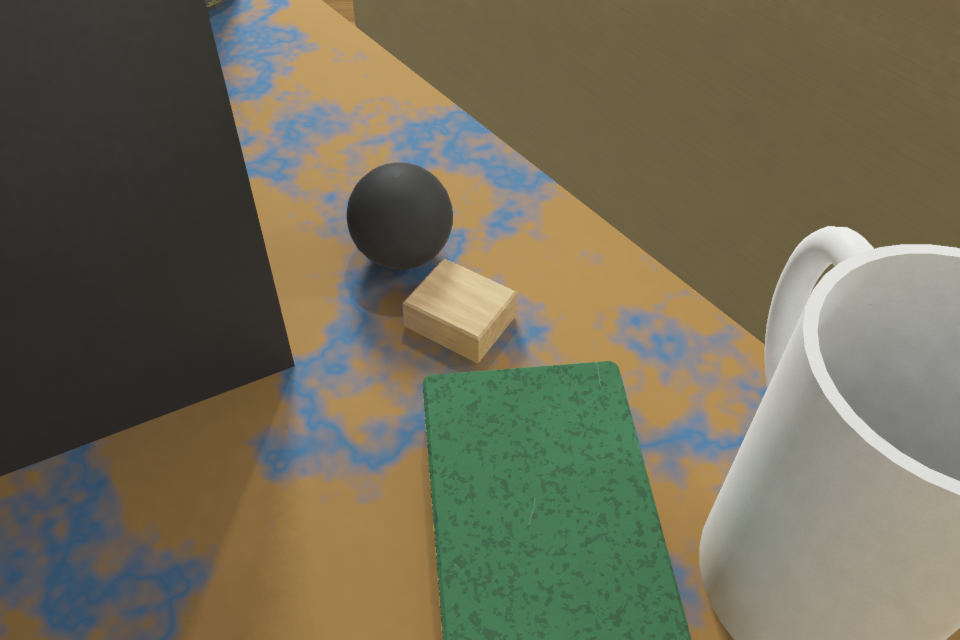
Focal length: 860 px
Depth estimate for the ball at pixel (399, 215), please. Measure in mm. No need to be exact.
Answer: 302 millimetres or so.
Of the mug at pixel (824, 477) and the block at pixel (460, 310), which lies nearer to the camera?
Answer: The mug sits closer.
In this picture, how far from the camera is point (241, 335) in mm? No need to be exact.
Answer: Approximately 277 millimetres.
